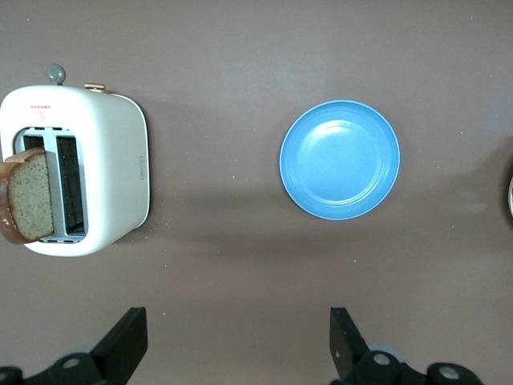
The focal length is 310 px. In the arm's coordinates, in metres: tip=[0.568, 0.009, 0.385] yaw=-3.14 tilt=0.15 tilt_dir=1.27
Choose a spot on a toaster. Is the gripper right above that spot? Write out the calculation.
Toaster: at (91, 131)
Going straight down, the gripper lands at: (263, 180)
Gap right in the image ≈ -0.206 m
Gap up in the image ≈ 0.092 m
Image right, in the arm's axes = (cos(yaw), sin(yaw)) = (cos(-3.14), sin(-3.14)) = (-1.000, -0.002)
Image up, in the arm's axes = (-sin(yaw), cos(yaw)) = (0.002, -1.000)
Move = gap right * image right + gap up * image up = -0.206 * (-1.000, -0.002) + 0.092 * (0.002, -1.000) = (0.206, -0.092) m
New position = tip + move = (0.568, 0.009) + (0.206, -0.092) = (0.774, -0.083) m
Distance to move = sqrt(0.206^2 + (-0.092)^2) = 0.226 m
Lined up (within 0.02 m)? 0.226 >= 0.02, so no
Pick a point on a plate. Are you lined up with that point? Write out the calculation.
Plate: at (339, 156)
Going straight down, the gripper lands at: (263, 180)
Gap right in the image ≈ 0.131 m
Gap up in the image ≈ 0.043 m
Image right, in the arm's axes = (cos(yaw), sin(yaw)) = (cos(-3.14), sin(-3.14)) = (-1.000, -0.002)
Image up, in the arm's axes = (-sin(yaw), cos(yaw)) = (0.002, -1.000)
Move = gap right * image right + gap up * image up = 0.131 * (-1.000, -0.002) + 0.043 * (0.002, -1.000) = (-0.131, -0.043) m
New position = tip + move = (0.568, 0.009) + (-0.131, -0.043) = (0.437, -0.034) m
Distance to move = sqrt((-0.131)^2 + (-0.043)^2) = 0.138 m
Lined up (within 0.02 m)? 0.138 >= 0.02, so no
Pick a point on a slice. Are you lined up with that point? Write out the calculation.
Slice: at (26, 202)
Going straight down, the gripper lands at: (263, 180)
Gap right in the image ≈ -0.269 m
Gap up in the image ≈ 0.015 m, after correcting for the viewing angle (in raw pixels, the point is below the landing spot)
Image right, in the arm's axes = (cos(yaw), sin(yaw)) = (cos(-3.14), sin(-3.14)) = (-1.000, -0.002)
Image up, in the arm's axes = (-sin(yaw), cos(yaw)) = (0.002, -1.000)
Move = gap right * image right + gap up * image up = -0.269 * (-1.000, -0.002) + 0.015 * (0.002, -1.000) = (0.269, -0.014) m
New position = tip + move = (0.568, 0.009) + (0.269, -0.014) = (0.837, -0.005) m
Distance to move = sqrt(0.269^2 + (-0.014)^2) = 0.269 m
Lined up (within 0.02 m)? 0.269 >= 0.02, so no
